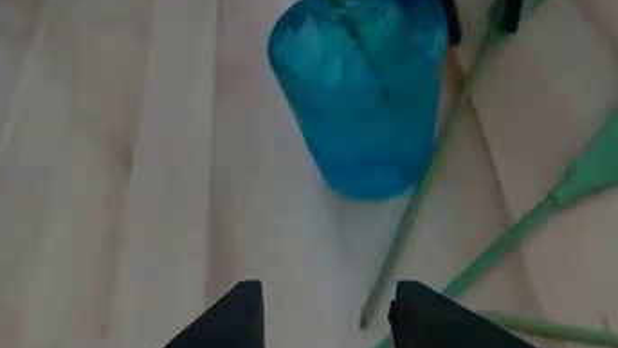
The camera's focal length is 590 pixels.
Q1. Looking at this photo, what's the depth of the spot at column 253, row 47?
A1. 36.4 cm.

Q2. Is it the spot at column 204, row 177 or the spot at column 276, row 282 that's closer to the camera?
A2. The spot at column 276, row 282.

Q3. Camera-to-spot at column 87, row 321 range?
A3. 26.6 cm.

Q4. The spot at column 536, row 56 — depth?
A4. 31.4 cm.

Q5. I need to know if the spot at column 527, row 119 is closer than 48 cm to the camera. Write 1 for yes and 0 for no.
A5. 1

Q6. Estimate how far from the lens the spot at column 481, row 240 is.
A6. 25.5 cm.

